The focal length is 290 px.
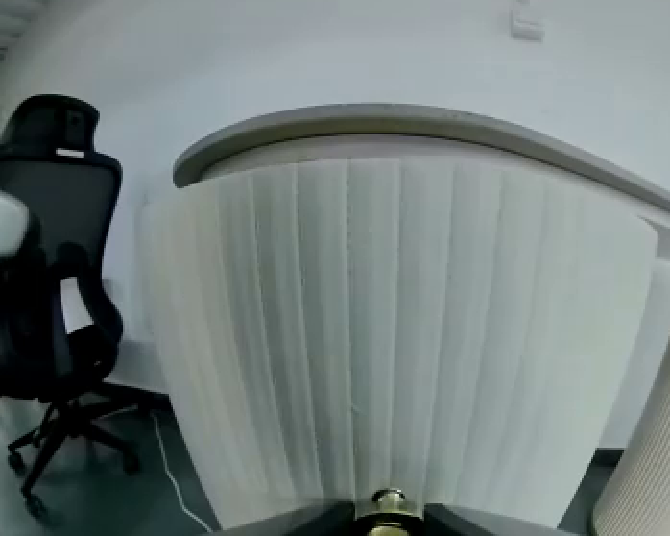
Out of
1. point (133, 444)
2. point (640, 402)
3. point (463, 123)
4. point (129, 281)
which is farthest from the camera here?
point (129, 281)

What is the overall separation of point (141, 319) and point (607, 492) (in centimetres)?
163.6

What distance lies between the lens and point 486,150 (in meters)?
0.16

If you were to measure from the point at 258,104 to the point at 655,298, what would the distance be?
125.7 cm

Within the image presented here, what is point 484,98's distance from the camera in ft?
2.16

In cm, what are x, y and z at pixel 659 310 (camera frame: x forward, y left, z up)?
(51.8, -90.9, -4.2)

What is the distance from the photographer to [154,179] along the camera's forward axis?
1.00 m

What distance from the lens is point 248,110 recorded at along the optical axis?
2.826 ft

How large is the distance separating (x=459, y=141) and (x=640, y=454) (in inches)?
28.09

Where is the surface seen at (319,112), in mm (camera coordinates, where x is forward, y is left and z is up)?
(156, 10, 82)

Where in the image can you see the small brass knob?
(390, 531)

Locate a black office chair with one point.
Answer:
(56, 327)

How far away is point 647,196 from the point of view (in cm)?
15.4

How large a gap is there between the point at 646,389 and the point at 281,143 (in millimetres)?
1108

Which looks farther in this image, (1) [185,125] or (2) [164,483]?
(1) [185,125]

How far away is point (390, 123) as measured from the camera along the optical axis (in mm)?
154

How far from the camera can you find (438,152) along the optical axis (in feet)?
0.53

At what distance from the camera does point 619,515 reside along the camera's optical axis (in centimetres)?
27.3

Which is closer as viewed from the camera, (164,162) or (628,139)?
(628,139)
